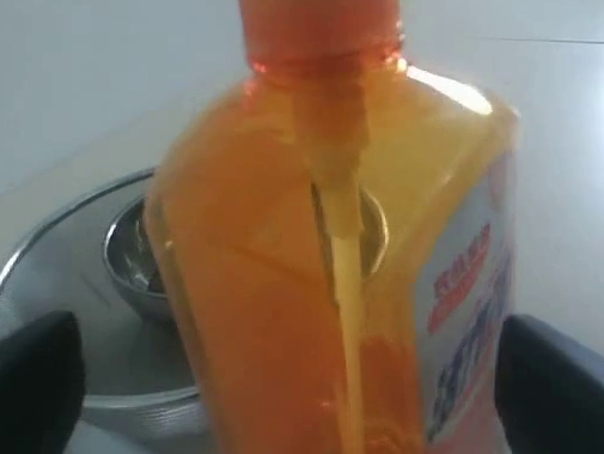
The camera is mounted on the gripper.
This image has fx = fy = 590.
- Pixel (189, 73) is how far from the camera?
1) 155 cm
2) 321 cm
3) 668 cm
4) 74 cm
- 4
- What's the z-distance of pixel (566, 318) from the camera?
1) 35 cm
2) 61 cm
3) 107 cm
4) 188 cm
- 1
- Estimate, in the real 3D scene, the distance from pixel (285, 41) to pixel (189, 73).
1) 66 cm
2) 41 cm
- 1
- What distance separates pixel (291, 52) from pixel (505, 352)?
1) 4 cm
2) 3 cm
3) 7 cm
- 3
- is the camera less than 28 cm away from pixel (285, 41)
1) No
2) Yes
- 2
